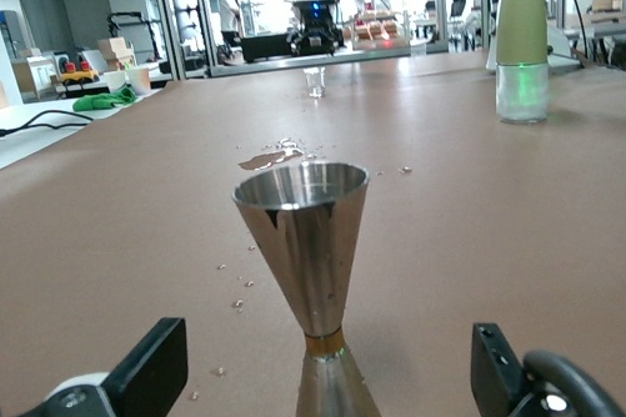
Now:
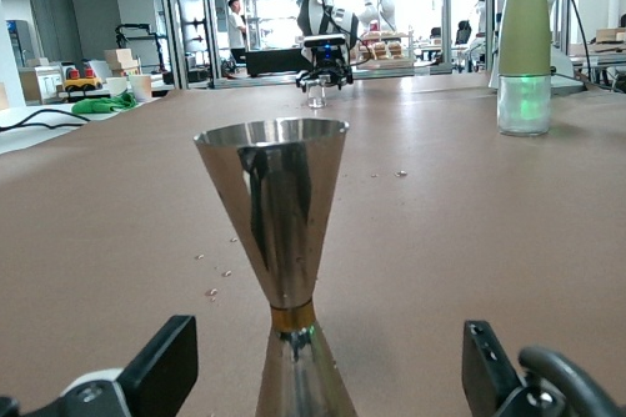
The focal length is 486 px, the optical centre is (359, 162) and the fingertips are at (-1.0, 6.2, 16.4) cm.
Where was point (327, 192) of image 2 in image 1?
[353, 238]
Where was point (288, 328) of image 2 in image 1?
[321, 353]
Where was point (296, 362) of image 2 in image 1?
[330, 382]
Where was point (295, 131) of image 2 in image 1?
[320, 178]
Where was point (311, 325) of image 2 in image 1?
[342, 348]
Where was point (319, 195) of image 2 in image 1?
[346, 242]
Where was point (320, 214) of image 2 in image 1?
[348, 257]
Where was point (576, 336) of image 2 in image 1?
[582, 335]
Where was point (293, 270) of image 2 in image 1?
[325, 305]
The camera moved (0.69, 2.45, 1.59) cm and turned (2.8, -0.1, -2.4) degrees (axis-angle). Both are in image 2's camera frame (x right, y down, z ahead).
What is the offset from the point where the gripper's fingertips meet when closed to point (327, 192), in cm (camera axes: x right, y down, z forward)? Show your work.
In image 1: (353, 238)
Lens distortion: small
With the camera's turn undone = (353, 238) rotated by (-2.8, 0.1, 2.4) degrees = (350, 262)
Shift in y = 262 - 192 = 70 px
Pixels from centre = 262 - 162 = 100 px
Depth = (focal length * move down - pixels from centre * move ahead) / shift = (486 * 2.45 - 100 * 1.59) / 70 = (1190.7 - 159) / 70 = 1031.7 / 70 = 14.7 cm
Right of the camera = (x - centre x) * depth / focal length = (327 - 359) * 14.7 / 486 = -1.0 cm
Down from the camera = (y - centre y) * depth / focal length = (192 - 162) * 14.7 / 486 = 0.9 cm
From the fingertips = (right, down, depth) - fingertips = (-1.0, 0.9, 14.7) - (-1.0, 6.2, 16.4) = (0.0, -5.3, -1.7) cm
Is that point where the fingertips would close? no
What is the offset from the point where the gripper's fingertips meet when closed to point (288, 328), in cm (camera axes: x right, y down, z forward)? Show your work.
In image 1: (321, 353)
Lens distortion: small
With the camera's turn undone = (321, 353) rotated by (-2.8, 0.1, 2.4) degrees = (312, 379)
Shift in y = 379 - 328 = 51 px
Pixels from centre = 379 - 162 = 217 px
Depth = (focal length * move down - pixels from centre * move ahead) / shift = (486 * 2.45 - 217 * 1.59) / 51 = (1190.7 - 345.03) / 51 = 845.67 / 51 = 16.6 cm
Right of the camera = (x - centre x) * depth / focal length = (288 - 359) * 16.6 / 486 = -2.4 cm
Down from the camera = (y - centre y) * depth / focal length = (328 - 162) * 16.6 / 486 = 5.7 cm
From the fingertips = (right, down, depth) - fingertips = (-2.4, 5.7, 16.6) - (-1.0, 6.2, 16.4) = (-1.4, -0.5, 0.2) cm
Is that point where the fingertips would close? yes
